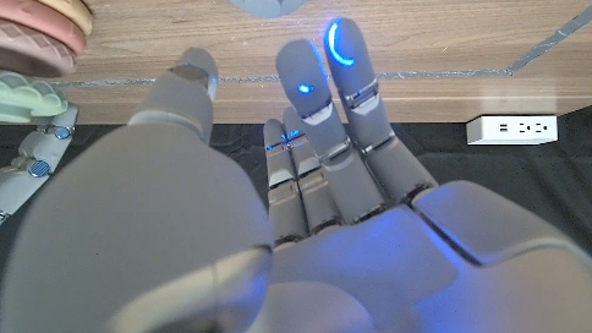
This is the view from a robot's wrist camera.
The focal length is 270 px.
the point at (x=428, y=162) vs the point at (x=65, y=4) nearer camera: the point at (x=65, y=4)
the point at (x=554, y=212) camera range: 50.0 centimeters
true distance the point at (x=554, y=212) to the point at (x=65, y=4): 76.7 centimeters
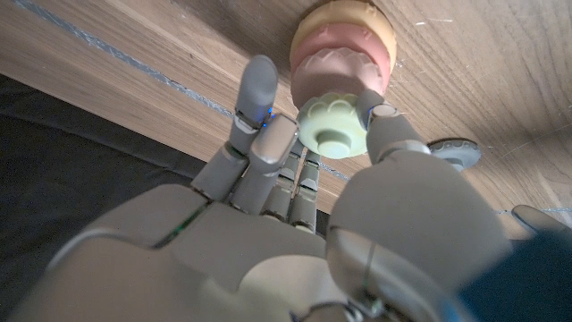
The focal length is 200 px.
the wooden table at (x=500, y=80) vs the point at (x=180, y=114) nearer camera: the wooden table at (x=500, y=80)
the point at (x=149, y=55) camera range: 23.8 centimeters
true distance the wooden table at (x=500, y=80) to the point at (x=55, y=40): 49.1 centimeters
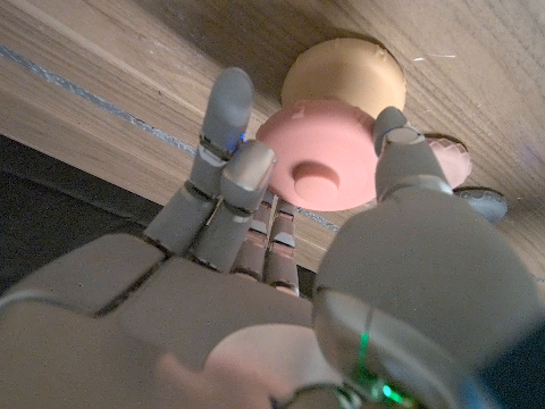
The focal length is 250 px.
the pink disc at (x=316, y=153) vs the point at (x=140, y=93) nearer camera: the pink disc at (x=316, y=153)
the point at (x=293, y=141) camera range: 13.0 centimeters
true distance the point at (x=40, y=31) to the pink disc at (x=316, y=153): 26.9 centimeters
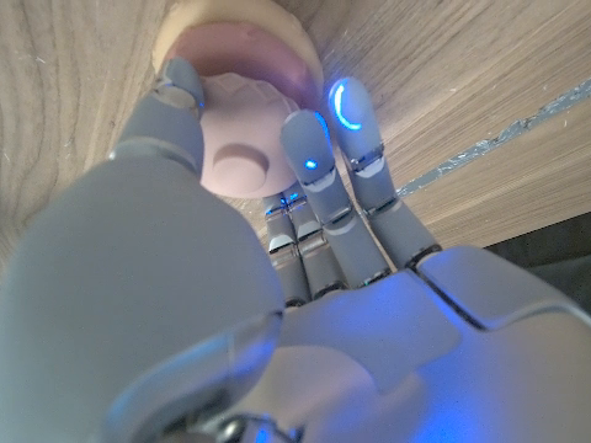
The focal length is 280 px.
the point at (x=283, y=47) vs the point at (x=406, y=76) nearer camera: the point at (x=283, y=47)
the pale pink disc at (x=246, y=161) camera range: 13.1 centimeters
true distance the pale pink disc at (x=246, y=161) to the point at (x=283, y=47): 5.0 centimeters
